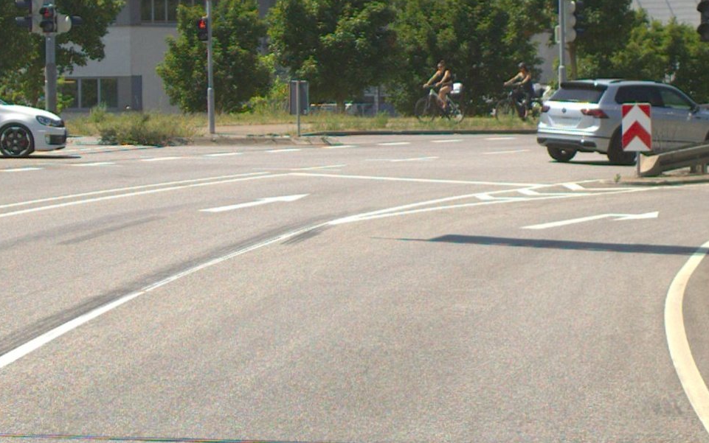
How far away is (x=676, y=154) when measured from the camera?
42.6m

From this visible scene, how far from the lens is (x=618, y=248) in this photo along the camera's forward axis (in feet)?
88.1

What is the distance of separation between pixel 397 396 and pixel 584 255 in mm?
12433

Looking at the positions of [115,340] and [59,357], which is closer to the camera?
[59,357]

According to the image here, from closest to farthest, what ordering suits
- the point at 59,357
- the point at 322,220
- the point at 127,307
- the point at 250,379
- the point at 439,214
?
the point at 250,379 < the point at 59,357 < the point at 127,307 < the point at 322,220 < the point at 439,214

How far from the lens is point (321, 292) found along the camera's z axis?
19.7 meters

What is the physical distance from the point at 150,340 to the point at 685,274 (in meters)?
8.64

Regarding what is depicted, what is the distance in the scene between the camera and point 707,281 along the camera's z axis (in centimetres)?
2182

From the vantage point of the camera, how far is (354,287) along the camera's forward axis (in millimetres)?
20322

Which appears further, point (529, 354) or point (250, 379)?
point (529, 354)

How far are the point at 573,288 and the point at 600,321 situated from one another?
3.19 metres

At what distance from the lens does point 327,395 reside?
43.4 feet

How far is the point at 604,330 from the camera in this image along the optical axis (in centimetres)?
1696

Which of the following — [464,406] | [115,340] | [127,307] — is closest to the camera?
[464,406]

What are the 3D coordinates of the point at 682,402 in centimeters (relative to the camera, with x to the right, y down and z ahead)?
(168, 92, 1308)

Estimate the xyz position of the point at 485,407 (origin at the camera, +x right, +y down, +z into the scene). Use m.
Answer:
(0.66, 0.93, 12.88)

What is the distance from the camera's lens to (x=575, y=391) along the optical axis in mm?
13602

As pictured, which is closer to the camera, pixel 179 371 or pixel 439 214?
pixel 179 371

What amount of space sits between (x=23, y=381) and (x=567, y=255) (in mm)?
12616

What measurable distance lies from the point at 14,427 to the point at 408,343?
183 inches

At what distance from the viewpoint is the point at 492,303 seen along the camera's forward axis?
18.9m

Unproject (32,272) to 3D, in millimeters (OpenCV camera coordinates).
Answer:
(-2688, 425, 21040)

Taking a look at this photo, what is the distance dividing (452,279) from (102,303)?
4077 millimetres
